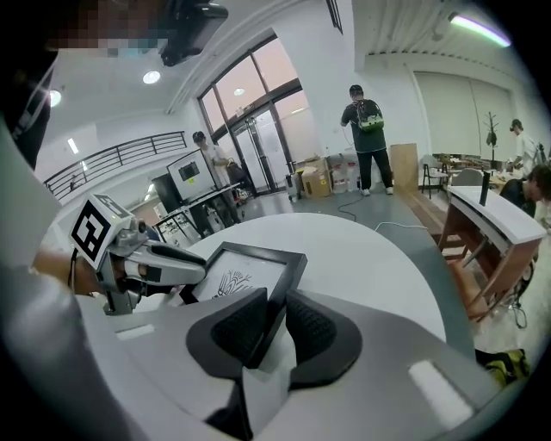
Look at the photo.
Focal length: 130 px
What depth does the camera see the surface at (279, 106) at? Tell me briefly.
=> Approximately 2.74 metres.
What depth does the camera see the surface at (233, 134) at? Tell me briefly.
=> Approximately 3.69 metres.
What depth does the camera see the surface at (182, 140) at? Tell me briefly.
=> Approximately 4.01 metres.
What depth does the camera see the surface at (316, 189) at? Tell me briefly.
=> Approximately 2.50 metres.
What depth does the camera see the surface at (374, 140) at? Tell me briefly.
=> Approximately 1.38 metres.
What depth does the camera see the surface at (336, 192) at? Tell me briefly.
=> Approximately 2.51 metres.
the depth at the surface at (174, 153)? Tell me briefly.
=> Roughly 3.77 metres.
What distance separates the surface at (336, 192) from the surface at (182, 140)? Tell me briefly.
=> Approximately 5.90 metres.
